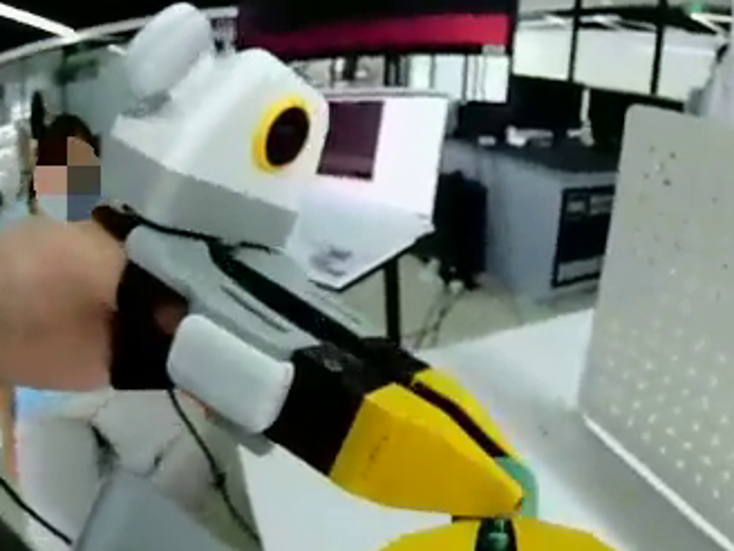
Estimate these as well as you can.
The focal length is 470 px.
Pixel (482, 148) is more remote from the camera than pixel (627, 254) by 2.2 meters.
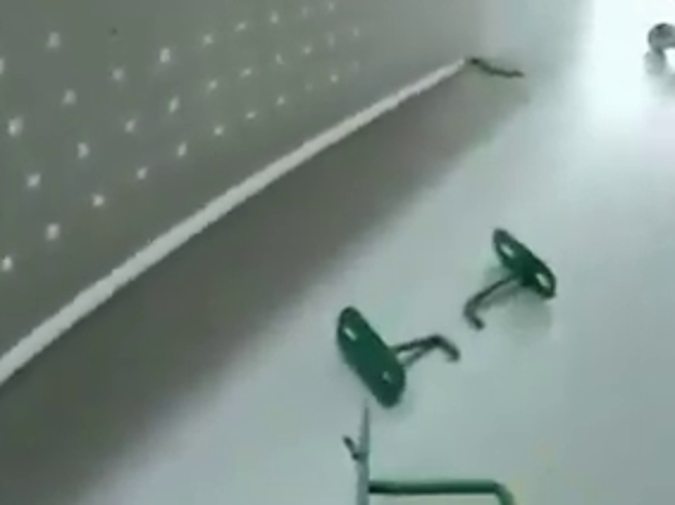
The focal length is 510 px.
Pixel (273, 163) is more remote from the camera than pixel (599, 344) by 0.1 meters.
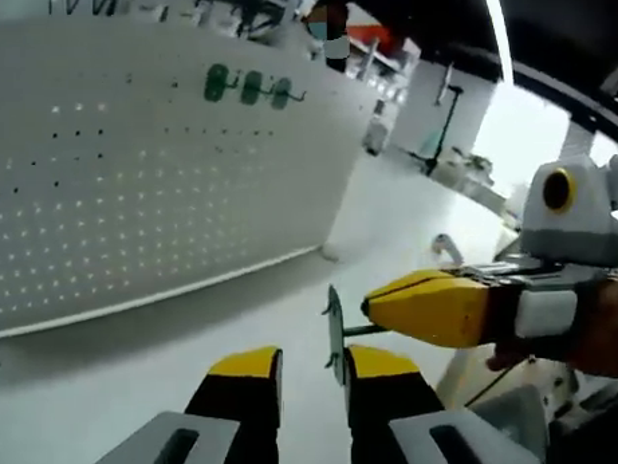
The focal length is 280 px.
Pixel (384, 40) is more remote from the camera than pixel (87, 95) by 3.5 meters.
